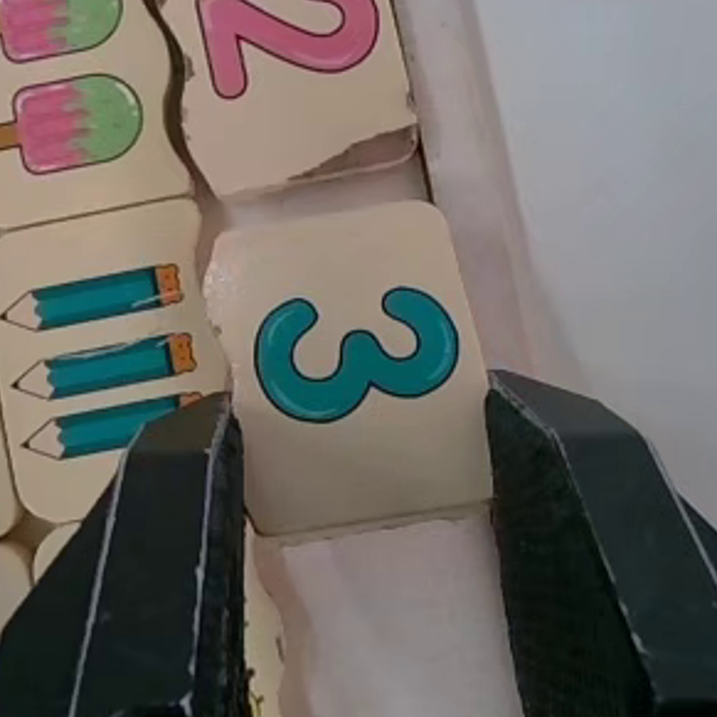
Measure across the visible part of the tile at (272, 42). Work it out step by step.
Real size ≈ 2.6 cm
Edge pixels: (185, 60), (393, 19)
Size in the image = √((393 − 185)² + (60 − 19)²) = 212 px
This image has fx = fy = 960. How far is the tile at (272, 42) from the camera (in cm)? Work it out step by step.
Distance = focal length × real size ÷ size in the image = 960 × 2.6 ÷ 212 = 11.8 cm
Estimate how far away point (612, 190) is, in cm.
11.6
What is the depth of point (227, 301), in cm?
10.2
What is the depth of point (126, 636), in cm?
6.5
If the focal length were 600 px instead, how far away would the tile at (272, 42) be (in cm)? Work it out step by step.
Distance = focal length × real size ÷ size in the image = 600 × 2.6 ÷ 212 = 7.4 cm
